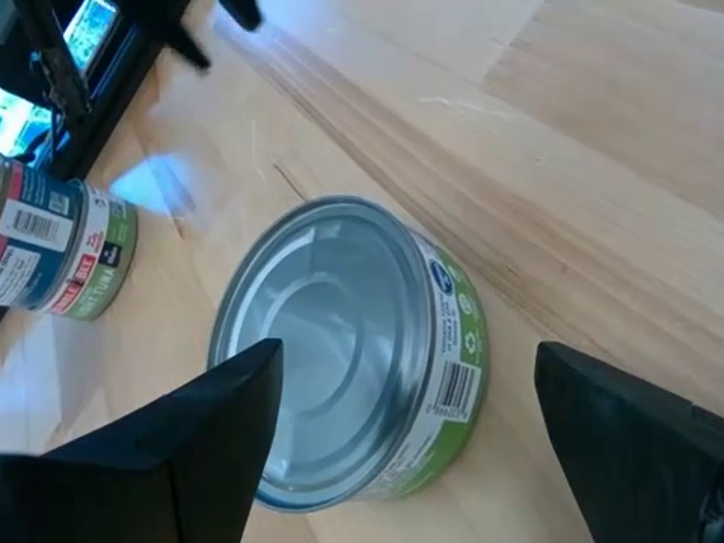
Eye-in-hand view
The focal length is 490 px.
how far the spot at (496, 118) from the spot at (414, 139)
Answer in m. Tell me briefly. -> From the spot at (496, 118) to the spot at (414, 139) it is 0.032 metres.
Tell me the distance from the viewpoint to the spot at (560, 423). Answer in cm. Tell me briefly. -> The camera sees the spot at (560, 423) at a depth of 9.4 centimetres.
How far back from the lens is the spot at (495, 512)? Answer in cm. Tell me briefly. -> Looking through the camera, the spot at (495, 512) is about 12.0 centimetres away.
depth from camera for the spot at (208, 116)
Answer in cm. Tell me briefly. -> Looking through the camera, the spot at (208, 116) is about 28.8 centimetres away.
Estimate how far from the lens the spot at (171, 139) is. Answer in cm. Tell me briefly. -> From the lens, the spot at (171, 139) is about 31.4 centimetres away.
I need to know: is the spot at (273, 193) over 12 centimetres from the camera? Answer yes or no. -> yes
